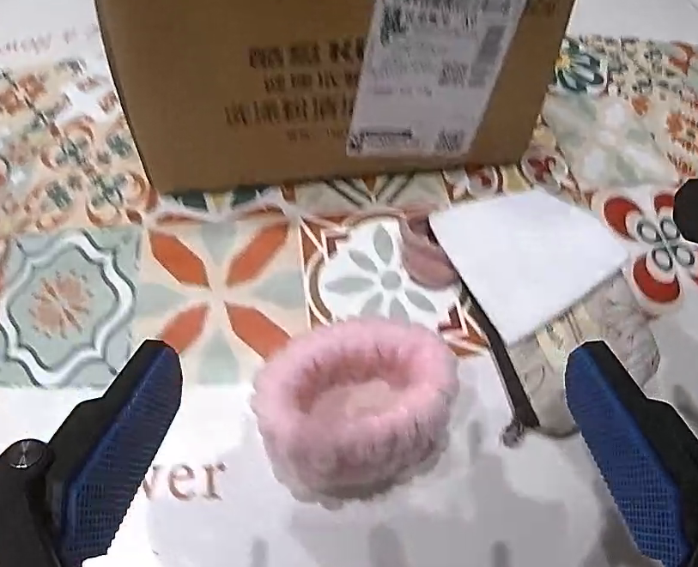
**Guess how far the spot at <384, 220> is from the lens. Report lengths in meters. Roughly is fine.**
0.30 meters.

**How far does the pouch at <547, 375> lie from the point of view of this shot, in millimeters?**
234 millimeters.

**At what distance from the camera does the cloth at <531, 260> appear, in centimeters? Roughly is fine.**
25 centimeters.

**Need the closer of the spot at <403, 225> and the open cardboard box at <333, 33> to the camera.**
The open cardboard box at <333, 33>.

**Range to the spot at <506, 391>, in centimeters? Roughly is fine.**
24 centimeters.

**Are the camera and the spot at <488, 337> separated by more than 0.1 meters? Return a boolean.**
True

